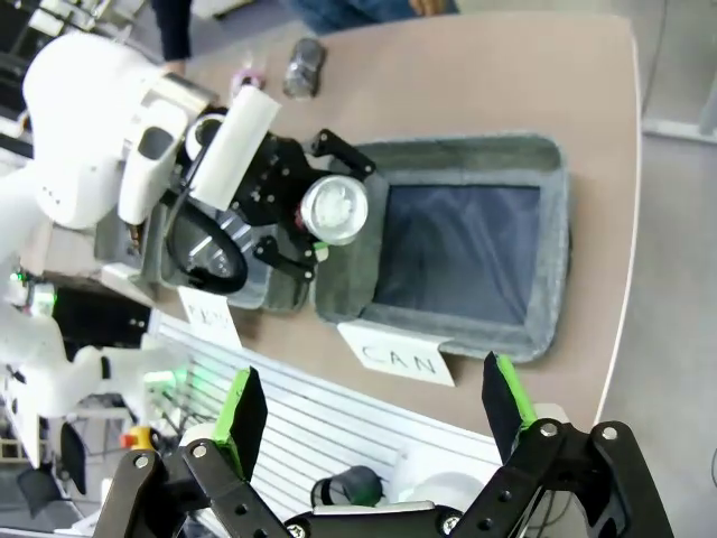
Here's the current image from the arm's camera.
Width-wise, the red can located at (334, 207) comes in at 5 cm.
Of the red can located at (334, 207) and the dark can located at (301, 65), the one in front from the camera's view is the red can.
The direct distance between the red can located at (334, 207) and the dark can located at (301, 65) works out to 48 cm.
